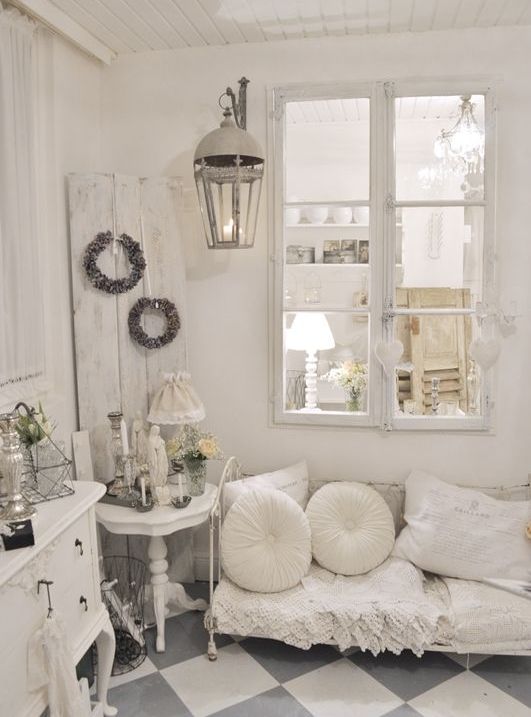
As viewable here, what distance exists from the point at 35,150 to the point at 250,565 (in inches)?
77.5

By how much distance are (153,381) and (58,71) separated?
4.79 feet

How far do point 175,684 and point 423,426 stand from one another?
160 centimetres

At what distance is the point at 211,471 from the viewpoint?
349 cm

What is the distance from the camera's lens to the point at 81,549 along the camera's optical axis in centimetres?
226

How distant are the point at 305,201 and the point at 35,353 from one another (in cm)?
145

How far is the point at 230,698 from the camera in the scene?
258 centimetres

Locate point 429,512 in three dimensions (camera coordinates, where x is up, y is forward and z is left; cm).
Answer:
(-69, 301, -74)

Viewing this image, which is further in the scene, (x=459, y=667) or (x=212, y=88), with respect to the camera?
(x=212, y=88)

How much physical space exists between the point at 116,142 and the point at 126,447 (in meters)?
1.55

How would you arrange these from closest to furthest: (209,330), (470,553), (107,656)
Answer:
1. (107,656)
2. (470,553)
3. (209,330)

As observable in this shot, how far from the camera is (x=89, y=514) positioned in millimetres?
2338

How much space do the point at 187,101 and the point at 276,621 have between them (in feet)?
7.99

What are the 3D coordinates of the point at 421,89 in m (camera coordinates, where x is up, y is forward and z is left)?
(1.25, 3.11, -0.72)

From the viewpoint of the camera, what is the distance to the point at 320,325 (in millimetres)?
3316

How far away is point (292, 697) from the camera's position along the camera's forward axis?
2.58 m

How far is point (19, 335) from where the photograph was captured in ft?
8.70

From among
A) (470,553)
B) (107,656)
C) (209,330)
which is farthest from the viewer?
(209,330)

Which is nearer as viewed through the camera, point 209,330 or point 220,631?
point 220,631

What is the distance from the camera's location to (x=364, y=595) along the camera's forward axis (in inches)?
109

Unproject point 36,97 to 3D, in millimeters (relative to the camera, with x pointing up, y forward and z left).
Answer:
(1101, 2826, 966)

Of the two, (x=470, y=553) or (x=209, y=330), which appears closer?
(x=470, y=553)

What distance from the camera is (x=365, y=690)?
8.55ft
